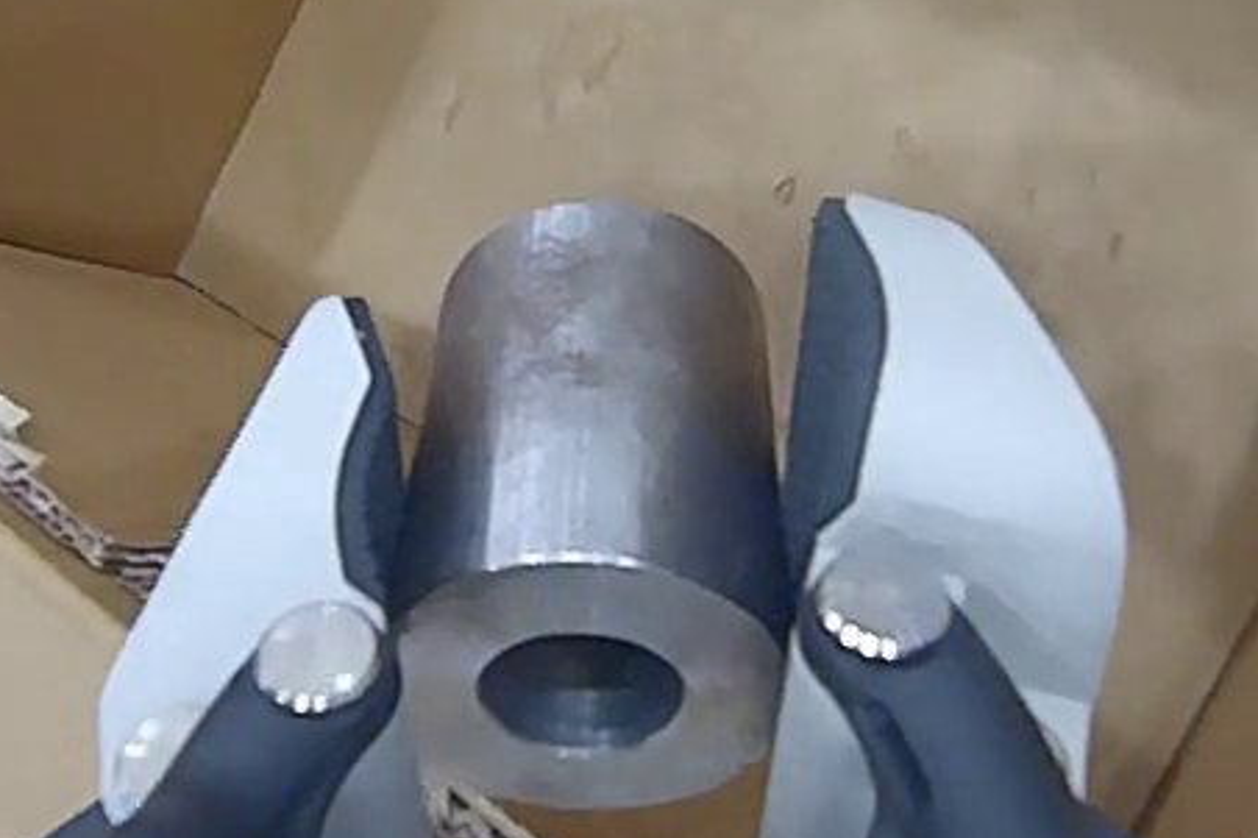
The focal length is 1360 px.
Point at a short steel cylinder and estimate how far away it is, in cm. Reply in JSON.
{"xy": [577, 510], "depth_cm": 10.7}
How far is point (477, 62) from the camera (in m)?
0.36
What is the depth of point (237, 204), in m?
0.39
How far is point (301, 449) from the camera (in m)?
0.11
